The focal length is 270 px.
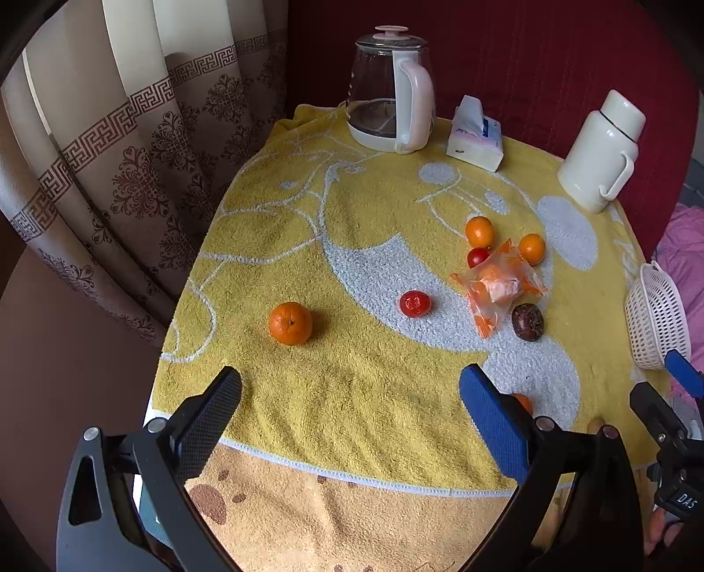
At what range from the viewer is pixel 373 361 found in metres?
0.240

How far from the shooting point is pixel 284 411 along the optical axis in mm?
218

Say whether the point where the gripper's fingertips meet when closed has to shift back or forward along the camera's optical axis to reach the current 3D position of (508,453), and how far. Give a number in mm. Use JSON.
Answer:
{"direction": "back", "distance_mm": 68}

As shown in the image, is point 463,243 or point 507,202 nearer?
point 463,243

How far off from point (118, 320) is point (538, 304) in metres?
0.637

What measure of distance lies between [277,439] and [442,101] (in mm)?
976

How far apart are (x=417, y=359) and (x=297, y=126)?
41.8cm

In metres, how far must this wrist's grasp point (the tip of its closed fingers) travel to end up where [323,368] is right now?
0.114

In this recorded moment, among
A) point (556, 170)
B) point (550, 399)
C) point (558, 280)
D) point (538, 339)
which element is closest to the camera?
point (550, 399)

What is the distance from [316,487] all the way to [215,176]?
29.86 inches

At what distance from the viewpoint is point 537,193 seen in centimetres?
35.3

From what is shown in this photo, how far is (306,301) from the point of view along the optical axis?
273mm

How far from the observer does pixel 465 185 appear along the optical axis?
0.351 meters

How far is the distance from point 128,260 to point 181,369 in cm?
27.2

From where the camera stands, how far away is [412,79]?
9.65 inches

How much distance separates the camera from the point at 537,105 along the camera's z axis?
0.568 metres

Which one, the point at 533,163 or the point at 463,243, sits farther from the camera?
the point at 533,163

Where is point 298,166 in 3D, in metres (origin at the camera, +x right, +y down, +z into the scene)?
(-0.077, -0.185, 0.372)

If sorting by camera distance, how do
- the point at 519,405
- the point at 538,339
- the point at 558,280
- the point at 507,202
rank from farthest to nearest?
the point at 507,202, the point at 558,280, the point at 538,339, the point at 519,405

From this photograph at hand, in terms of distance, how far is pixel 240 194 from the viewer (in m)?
0.333

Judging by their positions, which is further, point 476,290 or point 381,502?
point 476,290

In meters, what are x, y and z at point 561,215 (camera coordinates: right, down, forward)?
(0.348, -0.122, 0.330)

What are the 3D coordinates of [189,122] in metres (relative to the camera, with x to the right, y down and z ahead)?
(-0.390, -0.410, 0.482)

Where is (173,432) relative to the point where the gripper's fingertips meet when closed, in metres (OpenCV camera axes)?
(-0.054, 0.009, -0.069)

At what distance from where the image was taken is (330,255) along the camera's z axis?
11.66 inches

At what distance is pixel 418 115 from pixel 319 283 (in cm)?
24.4

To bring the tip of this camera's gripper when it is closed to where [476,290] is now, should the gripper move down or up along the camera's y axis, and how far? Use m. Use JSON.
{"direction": "up", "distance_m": 0.035}
